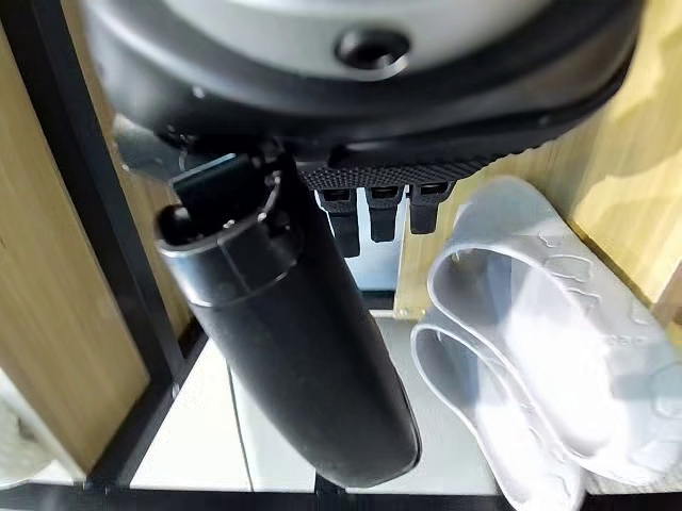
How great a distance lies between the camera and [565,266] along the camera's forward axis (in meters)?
0.182

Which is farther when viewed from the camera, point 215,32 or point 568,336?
point 568,336

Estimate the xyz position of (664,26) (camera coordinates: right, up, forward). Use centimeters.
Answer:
(14.3, 10.5, 13.7)

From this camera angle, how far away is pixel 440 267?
0.754 ft

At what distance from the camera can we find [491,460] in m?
0.253

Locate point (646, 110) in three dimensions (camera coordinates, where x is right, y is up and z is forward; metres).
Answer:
(0.145, 0.073, 0.151)

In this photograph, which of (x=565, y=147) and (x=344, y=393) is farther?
(x=565, y=147)

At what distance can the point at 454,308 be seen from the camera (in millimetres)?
238

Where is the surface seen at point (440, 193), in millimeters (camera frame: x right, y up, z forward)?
(37, 26, 118)

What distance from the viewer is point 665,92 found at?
14.0 cm

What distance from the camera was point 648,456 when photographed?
0.144 metres

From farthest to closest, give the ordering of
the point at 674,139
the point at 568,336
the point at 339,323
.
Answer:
the point at 568,336 → the point at 674,139 → the point at 339,323

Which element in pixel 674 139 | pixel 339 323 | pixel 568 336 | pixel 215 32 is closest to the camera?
pixel 215 32

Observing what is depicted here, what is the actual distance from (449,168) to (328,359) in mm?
49

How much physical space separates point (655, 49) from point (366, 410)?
0.663ft

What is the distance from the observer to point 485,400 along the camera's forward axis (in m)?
0.272

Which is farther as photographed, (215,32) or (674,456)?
(674,456)

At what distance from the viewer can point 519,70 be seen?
0.043 meters

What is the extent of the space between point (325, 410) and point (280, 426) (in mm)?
14

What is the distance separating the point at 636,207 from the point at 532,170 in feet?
0.305

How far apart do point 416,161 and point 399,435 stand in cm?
7.6

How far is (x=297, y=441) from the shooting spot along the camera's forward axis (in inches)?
3.36

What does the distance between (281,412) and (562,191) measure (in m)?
0.228
